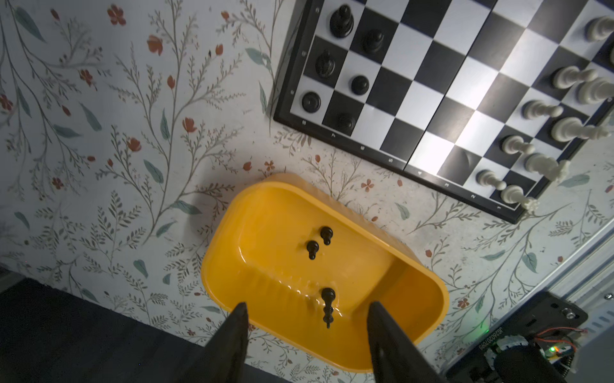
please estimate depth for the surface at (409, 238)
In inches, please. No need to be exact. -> 11 in
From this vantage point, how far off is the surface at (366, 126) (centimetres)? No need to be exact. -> 21 cm
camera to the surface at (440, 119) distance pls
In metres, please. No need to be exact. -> 0.20 m
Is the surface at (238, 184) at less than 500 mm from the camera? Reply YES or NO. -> YES
